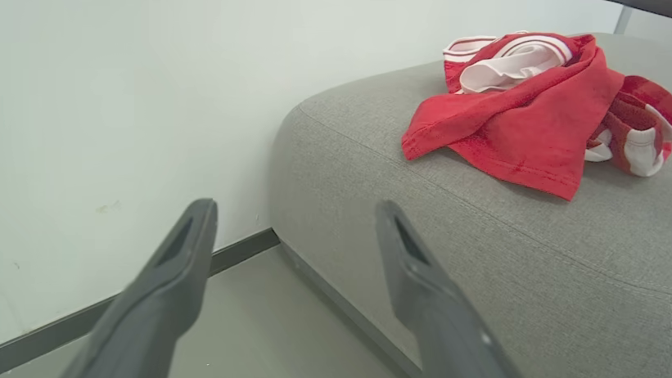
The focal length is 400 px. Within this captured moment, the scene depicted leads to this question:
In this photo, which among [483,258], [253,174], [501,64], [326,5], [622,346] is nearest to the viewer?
[622,346]

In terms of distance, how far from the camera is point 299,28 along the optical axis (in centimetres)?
64.6

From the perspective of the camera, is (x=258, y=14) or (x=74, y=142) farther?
(x=258, y=14)

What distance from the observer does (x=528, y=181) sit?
396mm

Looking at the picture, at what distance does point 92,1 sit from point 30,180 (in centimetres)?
24.3

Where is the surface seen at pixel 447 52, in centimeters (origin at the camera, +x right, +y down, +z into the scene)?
(15.4, -18.8, 56.5)

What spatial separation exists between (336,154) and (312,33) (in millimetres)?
257

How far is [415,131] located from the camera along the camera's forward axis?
0.45 metres

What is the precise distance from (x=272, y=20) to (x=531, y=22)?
0.81 meters

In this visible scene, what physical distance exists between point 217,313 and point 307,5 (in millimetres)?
539

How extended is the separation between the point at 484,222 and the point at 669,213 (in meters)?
0.17

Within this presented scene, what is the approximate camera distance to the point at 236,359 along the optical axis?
23.80 inches

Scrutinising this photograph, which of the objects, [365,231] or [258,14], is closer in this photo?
[365,231]

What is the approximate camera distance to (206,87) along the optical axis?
0.58 m

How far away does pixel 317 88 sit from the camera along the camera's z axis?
74.1 cm

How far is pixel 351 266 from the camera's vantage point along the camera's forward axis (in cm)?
54.5

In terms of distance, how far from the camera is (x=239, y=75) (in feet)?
2.02

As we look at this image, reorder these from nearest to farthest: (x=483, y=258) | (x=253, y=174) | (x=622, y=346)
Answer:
(x=622, y=346), (x=483, y=258), (x=253, y=174)

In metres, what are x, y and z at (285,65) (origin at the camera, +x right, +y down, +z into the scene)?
(-0.083, -0.207, 0.664)

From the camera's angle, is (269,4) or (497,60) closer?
(497,60)

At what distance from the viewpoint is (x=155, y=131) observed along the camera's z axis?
56.3cm

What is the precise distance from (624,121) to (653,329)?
20.6cm

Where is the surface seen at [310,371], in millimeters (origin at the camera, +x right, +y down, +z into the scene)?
(-37, 283, 603)
